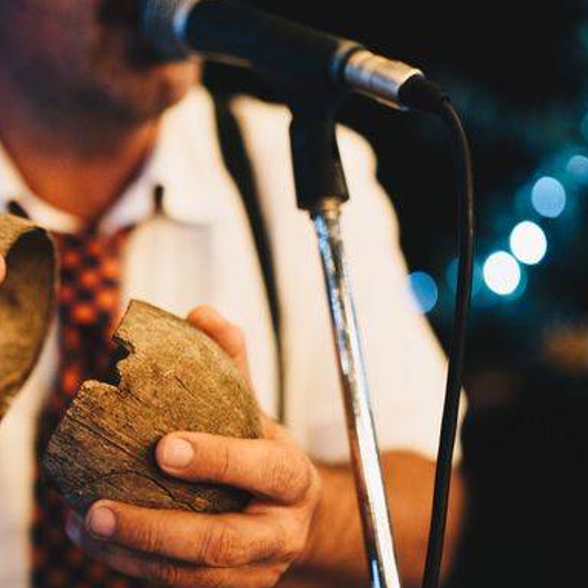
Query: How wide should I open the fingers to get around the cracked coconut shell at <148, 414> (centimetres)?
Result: Around 9.2 cm across.
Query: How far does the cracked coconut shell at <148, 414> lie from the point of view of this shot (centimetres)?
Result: Its depth is about 53.2 cm.
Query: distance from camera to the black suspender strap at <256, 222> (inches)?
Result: Roughly 31.9 in.
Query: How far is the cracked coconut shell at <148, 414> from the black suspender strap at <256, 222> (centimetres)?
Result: Estimated: 31.0 cm.
